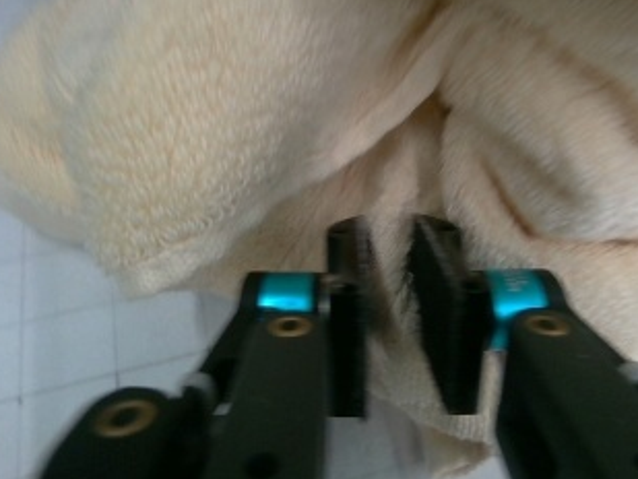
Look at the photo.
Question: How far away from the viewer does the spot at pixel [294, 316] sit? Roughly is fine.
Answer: 0.07 m.

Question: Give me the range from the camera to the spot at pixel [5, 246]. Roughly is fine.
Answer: 0.13 m.

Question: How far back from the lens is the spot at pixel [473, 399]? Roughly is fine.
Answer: 0.08 m.

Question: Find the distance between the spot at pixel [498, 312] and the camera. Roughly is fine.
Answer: 0.07 m.

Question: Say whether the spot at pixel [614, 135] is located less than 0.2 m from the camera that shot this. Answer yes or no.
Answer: Yes.

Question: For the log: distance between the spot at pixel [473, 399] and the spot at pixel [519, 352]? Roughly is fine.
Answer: 0.02 m.

